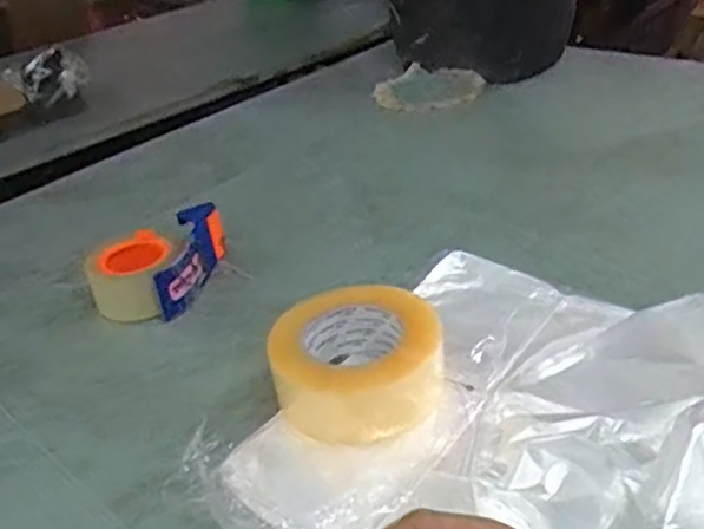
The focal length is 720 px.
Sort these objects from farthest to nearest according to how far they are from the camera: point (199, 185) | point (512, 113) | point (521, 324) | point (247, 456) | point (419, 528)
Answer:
point (512, 113) > point (199, 185) > point (521, 324) > point (247, 456) > point (419, 528)

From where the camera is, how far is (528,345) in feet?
1.96

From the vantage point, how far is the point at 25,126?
196.1 centimetres

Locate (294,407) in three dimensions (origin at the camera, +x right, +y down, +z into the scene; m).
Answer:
(-0.044, 0.109, 0.543)

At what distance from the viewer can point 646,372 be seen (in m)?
0.51

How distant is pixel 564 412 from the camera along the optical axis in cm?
47.2

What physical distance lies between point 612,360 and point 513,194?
0.40 meters

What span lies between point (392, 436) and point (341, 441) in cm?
3.8

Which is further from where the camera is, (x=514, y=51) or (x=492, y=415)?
(x=514, y=51)

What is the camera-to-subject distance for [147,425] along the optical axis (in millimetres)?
599

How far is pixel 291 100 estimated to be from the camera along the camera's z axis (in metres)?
1.23

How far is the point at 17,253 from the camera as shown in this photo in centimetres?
91.8

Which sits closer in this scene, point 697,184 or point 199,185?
point 697,184

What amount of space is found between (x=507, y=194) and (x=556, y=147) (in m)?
0.15

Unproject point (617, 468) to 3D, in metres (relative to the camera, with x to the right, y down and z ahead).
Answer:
(0.156, 0.120, 0.432)

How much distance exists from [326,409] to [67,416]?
255 mm

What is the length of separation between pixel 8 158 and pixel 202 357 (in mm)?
1484

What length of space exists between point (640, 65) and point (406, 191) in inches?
23.36

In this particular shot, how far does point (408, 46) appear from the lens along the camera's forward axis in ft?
4.51

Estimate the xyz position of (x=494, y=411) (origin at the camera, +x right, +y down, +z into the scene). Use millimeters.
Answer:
(105, 108, 533)

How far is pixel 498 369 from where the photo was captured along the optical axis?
57.5 centimetres

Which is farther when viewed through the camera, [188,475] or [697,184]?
[697,184]

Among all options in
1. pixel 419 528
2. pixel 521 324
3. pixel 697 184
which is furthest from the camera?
pixel 697 184
